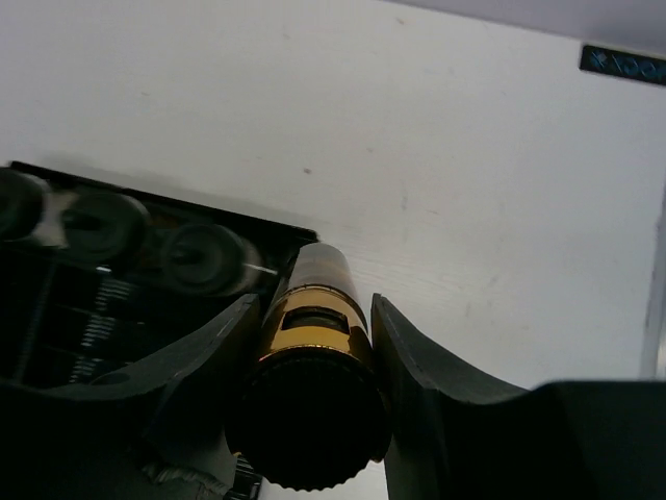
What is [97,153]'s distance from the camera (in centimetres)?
44.8

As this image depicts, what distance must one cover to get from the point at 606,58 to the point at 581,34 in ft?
0.135

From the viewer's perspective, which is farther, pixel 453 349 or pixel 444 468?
pixel 453 349

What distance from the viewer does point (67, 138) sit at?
1.474ft

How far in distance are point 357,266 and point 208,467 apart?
35.4cm

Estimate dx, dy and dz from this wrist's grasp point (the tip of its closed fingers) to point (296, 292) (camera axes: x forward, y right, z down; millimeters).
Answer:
(0, -7, -3)

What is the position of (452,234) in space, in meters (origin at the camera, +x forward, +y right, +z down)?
(0.437, 0.127, -0.023)

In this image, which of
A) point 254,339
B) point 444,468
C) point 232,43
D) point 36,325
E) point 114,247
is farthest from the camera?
point 232,43

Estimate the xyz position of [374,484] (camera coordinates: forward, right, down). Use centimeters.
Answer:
(41.8, 4.2, 23.6)

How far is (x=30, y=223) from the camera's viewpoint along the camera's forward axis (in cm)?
36.4

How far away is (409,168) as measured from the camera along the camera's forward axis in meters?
0.443

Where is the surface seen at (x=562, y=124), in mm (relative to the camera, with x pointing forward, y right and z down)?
(445, 252, -145)

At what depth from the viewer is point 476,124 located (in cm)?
44.6

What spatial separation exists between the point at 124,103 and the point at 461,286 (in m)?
0.422

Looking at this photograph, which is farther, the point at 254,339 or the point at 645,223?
the point at 645,223

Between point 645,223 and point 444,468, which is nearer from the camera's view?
point 444,468

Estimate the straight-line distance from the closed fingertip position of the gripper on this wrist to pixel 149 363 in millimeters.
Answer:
74

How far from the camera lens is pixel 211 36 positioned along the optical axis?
1.496 ft

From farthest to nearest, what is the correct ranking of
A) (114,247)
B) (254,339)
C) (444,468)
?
1. (114,247)
2. (254,339)
3. (444,468)

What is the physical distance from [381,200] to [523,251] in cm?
16.2

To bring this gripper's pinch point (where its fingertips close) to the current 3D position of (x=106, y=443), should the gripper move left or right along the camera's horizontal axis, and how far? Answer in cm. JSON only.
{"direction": "left", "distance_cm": 2.4}

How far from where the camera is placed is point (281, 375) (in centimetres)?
9.9

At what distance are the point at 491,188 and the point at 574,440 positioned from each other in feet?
1.455

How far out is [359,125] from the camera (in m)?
0.447

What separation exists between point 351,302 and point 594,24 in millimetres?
505

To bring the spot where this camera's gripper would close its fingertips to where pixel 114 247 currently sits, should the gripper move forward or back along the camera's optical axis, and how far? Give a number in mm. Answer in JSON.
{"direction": "forward", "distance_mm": 184}

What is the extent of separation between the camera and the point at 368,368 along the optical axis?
0.102 metres
